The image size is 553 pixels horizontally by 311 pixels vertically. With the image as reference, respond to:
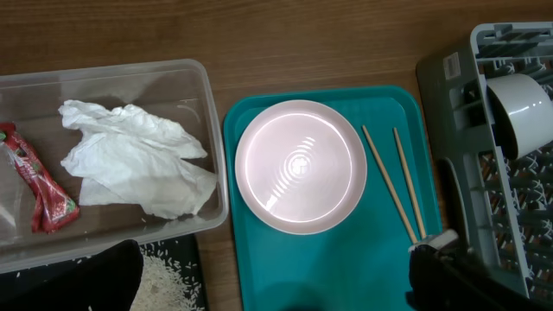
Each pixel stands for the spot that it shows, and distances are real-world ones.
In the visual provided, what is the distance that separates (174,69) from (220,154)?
10.6 cm

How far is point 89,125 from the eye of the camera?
33.6cm

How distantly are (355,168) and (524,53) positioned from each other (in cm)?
34.7

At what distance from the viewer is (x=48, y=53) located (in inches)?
14.98

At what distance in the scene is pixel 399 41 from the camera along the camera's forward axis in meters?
0.474

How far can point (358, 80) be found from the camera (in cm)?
45.0

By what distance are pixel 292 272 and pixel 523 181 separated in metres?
0.404

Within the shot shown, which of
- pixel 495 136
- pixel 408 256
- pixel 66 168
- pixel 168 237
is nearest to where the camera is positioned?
pixel 168 237

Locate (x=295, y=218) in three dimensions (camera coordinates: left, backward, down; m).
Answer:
(-0.026, -0.391, 0.086)

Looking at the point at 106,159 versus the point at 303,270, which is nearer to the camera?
the point at 106,159

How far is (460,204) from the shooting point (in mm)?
410

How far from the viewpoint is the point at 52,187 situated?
1.088ft

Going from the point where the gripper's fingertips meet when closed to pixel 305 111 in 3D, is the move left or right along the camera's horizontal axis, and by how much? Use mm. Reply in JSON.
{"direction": "right", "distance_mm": 41}

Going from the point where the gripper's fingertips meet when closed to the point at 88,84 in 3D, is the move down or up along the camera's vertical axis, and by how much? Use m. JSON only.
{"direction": "up", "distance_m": 0.113}

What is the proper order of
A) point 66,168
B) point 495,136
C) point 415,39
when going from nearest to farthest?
point 66,168 < point 495,136 < point 415,39

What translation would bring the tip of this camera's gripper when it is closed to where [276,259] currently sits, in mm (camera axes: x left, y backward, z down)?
(1, -291, 108)

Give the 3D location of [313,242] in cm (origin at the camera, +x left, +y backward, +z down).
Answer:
(-5.1, -39.7, 12.2)

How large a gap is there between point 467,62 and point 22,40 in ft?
1.975

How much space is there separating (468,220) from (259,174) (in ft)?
1.009

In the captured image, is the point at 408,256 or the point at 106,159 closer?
the point at 106,159

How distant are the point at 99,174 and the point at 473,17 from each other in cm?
66.2

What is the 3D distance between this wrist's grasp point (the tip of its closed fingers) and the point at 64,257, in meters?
0.282

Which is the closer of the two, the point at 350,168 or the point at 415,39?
the point at 350,168

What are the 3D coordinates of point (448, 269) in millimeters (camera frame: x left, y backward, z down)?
(-46, -76, 31)

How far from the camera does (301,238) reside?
396 millimetres

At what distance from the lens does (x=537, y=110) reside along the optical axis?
13.16 inches

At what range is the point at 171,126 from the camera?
0.371 meters
